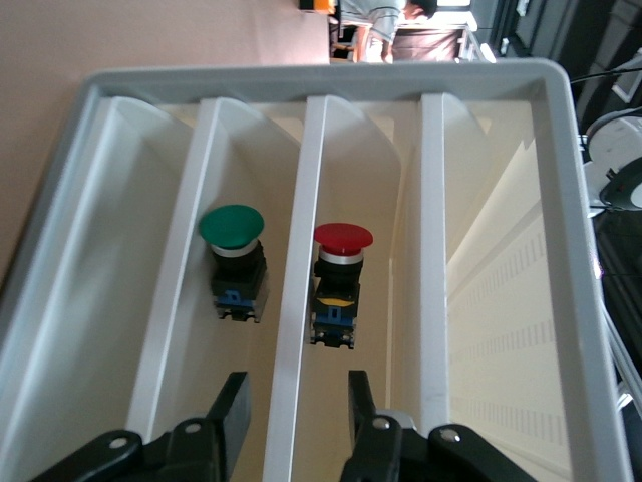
Query: I need the actual distance from the green-capped button at column 233, row 261 to the spot at pixel column 48, row 323, not the on-screen one.
Result: About 4.0 inches.
Query: depth of the red-capped button
Result: About 9.6 inches.
Query: I want to know how far the spot at pixel column 282, row 390 is from the camera.
Result: About 7.0 inches.
